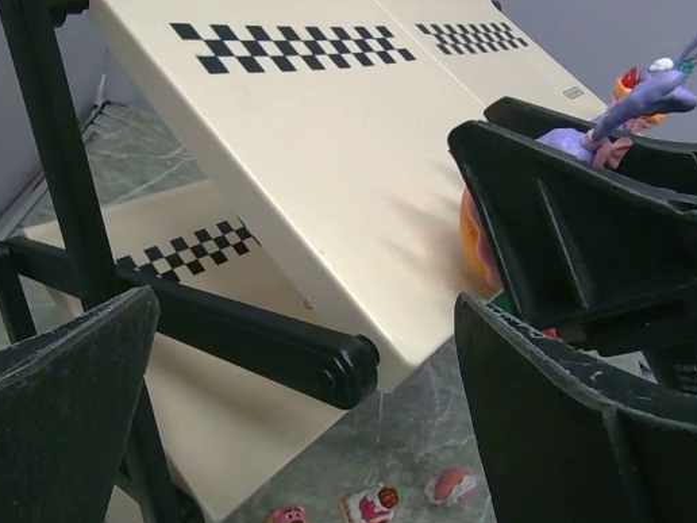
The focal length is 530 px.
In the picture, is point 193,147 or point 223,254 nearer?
point 193,147

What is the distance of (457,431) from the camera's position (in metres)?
0.768

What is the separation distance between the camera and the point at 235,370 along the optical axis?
38.8 centimetres

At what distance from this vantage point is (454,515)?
2.243 ft

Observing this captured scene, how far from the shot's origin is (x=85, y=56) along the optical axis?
70.7cm

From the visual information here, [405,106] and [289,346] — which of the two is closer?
[289,346]

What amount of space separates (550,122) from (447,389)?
625 millimetres

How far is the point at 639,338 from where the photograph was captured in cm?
18.9

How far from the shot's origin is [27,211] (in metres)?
0.648

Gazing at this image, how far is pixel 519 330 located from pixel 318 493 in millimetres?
560

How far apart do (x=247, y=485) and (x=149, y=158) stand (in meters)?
0.583

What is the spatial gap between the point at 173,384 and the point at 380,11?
1.015 feet

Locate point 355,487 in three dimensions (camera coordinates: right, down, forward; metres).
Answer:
(0.008, 0.268, 0.638)

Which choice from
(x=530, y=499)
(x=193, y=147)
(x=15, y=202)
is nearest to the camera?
(x=530, y=499)

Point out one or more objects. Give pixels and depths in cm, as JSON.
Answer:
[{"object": "shelf", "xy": [300, 129], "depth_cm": 25.1}]

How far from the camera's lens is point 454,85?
37.7 cm

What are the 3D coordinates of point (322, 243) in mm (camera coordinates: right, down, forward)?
(-11, -7, 208)

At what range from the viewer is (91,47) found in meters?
0.709
